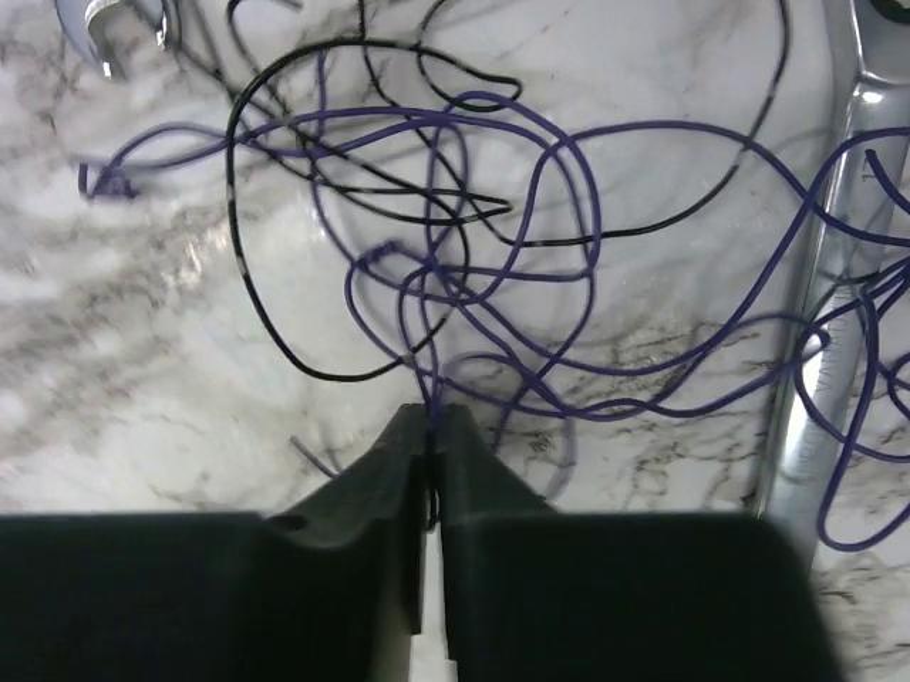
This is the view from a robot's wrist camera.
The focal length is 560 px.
1. The silver wrench near [868, 29] — how far ahead of the fingertips along the approach axis? Use centimeters. A rough figure will do.
about 5cm
2. How far should you strafe to line up with the silver wrench near [868, 29]? Use centimeters. A rough figure will do.
10cm right
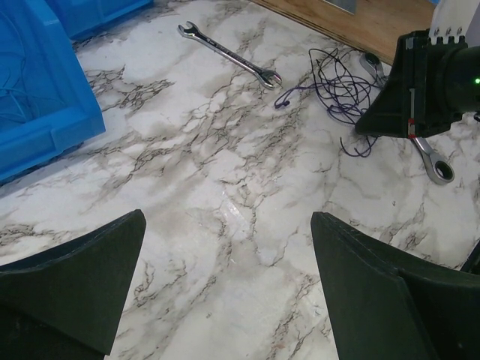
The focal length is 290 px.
3. The blue bin near [31, 79] — how far ahead of the fingertips along the approach axis? Use centimeters. A rough figure will do.
about 18cm
4. How far should you strafe to line up with the silver wrench near [265, 75]? Use centimeters. A rough figure will do.
4cm right
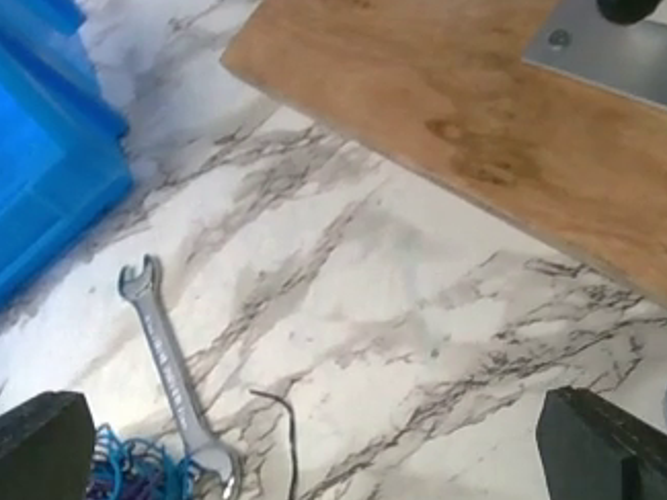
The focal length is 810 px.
5. The silver wrench near [210, 453] — how far ahead of the fingertips along the approach axis? Use centimeters. A rough figure will do.
about 9cm
6. How far should you strafe to line up with the silver wrench near [210, 453]? Use centimeters. A rough figure will do.
5cm left
